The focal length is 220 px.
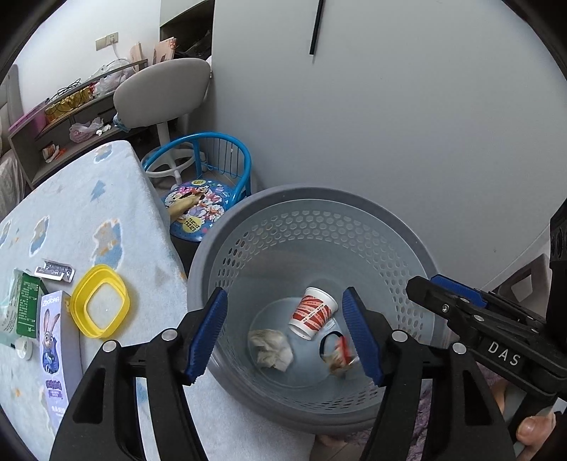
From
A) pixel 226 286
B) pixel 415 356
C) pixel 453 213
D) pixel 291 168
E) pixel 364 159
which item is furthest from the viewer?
pixel 291 168

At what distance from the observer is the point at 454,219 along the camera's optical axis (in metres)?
0.27

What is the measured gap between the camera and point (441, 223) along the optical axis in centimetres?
29.6

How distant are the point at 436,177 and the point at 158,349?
14.90 inches

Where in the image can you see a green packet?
[26,304]

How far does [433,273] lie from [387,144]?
0.23 meters

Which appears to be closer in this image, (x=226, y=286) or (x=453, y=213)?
(x=226, y=286)

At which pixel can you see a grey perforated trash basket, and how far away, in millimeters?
(319, 226), 301 millimeters

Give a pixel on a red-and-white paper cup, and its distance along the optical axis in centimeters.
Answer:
(311, 314), 36.4 centimeters

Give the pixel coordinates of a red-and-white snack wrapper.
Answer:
(340, 354)

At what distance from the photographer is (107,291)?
6.57 inches

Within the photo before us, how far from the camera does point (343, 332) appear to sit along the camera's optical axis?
39.0cm

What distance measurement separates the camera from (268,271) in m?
0.33

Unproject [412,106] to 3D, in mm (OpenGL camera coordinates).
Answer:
(194, 206, -241)

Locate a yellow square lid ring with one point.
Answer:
(99, 301)

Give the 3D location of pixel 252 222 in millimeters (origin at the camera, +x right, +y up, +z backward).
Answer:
(-36, 22, -244)

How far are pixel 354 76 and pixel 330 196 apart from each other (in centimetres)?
24.0

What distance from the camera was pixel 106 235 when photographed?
0.676ft

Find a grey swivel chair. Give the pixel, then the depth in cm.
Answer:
(163, 92), 50.3 cm

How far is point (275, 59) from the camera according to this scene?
1.245 ft

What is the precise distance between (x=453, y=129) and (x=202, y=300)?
1.219 feet

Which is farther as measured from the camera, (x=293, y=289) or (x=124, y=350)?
(x=293, y=289)

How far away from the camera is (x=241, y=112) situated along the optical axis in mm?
590
